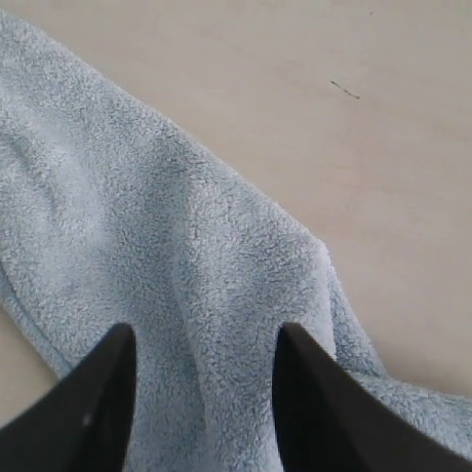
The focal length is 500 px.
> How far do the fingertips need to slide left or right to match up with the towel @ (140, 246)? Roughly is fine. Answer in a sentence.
The horizontal offset in the image from the tool tip to the towel @ (140, 246) is 4 centimetres left.
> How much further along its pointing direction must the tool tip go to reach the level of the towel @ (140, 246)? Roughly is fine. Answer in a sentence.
To be level with the towel @ (140, 246), the gripper must still advance 17 centimetres.
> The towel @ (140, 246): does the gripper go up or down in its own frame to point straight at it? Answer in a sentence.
For pointing at the towel @ (140, 246), the required vertical shift in the tool frame is down.
